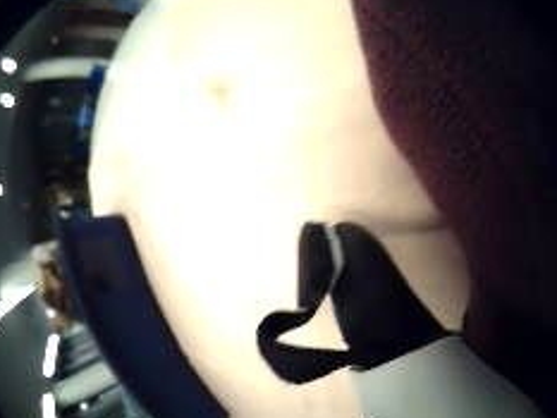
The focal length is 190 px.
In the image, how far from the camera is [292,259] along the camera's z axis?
116 mm

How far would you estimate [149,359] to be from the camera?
15.4 cm

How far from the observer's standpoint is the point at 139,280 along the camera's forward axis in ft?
0.642

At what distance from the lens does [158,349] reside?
6.71 inches

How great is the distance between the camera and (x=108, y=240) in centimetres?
18.4

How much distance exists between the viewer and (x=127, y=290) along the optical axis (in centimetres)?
17.7
